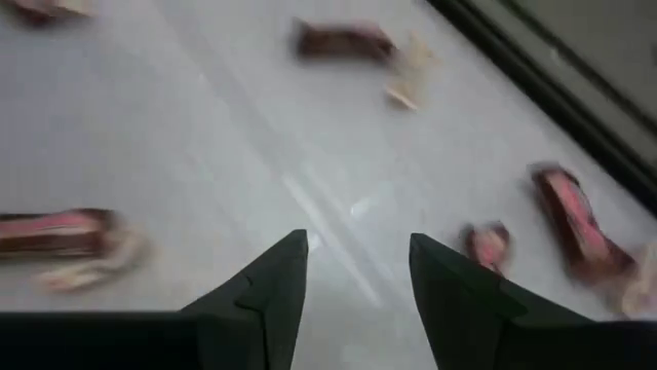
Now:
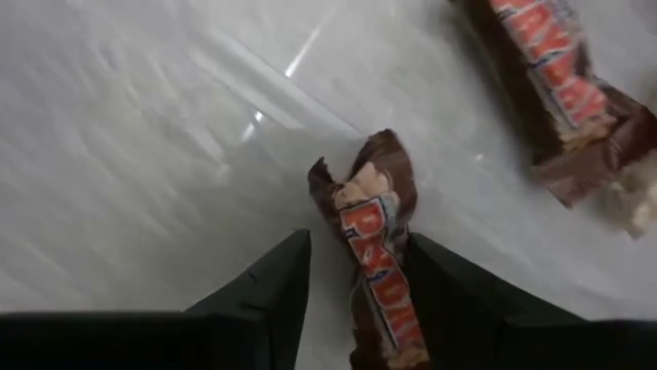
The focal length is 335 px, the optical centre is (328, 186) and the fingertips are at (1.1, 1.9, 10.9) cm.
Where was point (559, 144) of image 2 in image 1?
[581, 255]
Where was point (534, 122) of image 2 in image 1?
[568, 240]
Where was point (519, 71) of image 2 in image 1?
[564, 217]
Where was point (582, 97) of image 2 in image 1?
[592, 236]
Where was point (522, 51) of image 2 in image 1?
[565, 209]
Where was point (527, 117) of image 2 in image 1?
[564, 238]
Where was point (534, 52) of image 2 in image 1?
[569, 210]
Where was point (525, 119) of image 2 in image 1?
[564, 239]
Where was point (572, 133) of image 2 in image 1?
[587, 251]
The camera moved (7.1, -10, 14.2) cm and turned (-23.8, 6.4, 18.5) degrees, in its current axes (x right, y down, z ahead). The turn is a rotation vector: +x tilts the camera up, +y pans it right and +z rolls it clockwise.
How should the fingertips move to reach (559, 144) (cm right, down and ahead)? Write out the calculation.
Match in image 1: (581, 255)
Lens distortion: small
Without the rotation = (581, 255) rotated by (23.8, -6.4, -18.5) degrees = (524, 39)
Parallax in y = 39 - 144 = -105 px
Pixels from centre = 39 - 186 = -147 px
Depth = (focal length * move down - pixels from centre * move ahead) / parallax = (335 * (-10) - (-147) * 14.2) / (-105) = (-3350 - (-2087.4)) / (-105) = -1262.6 / (-105) = 12.0 cm
Right of the camera = (x - centre x) * depth / focal length = (559 - 328) * 12.0 / 335 = 8.3 cm
Down from the camera = (y - centre y) * depth / focal length = (144 - 186) * 12.0 / 335 = -1.5 cm
Offset = (right, down, depth) - fingertips = (8.3, -1.5, 12.0) - (1.1, 1.9, 10.9) = (7.2, -3.4, 1.1) cm
Between the fingers? no
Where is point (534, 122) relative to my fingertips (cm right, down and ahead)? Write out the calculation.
Match in image 1: (568, 240)
Lens distortion: small
Without the rotation = (568, 240) rotated by (23.8, -6.4, -18.5) degrees = (511, 28)
Parallax in y = 28 - 122 = -94 px
Pixels from centre = 28 - 186 = -158 px
Depth = (focal length * move down - pixels from centre * move ahead) / parallax = (335 * (-10) - (-158) * 14.2) / (-94) = (-3350 - (-2243.6)) / (-94) = -1106.4 / (-94) = 11.8 cm
Right of the camera = (x - centre x) * depth / focal length = (534 - 328) * 11.8 / 335 = 7.3 cm
Down from the camera = (y - centre y) * depth / focal length = (122 - 186) * 11.8 / 335 = -2.3 cm
Offset = (right, down, depth) - fingertips = (7.3, -2.3, 11.8) - (1.1, 1.9, 10.9) = (6.2, -4.2, 0.9) cm
Between the fingers? no
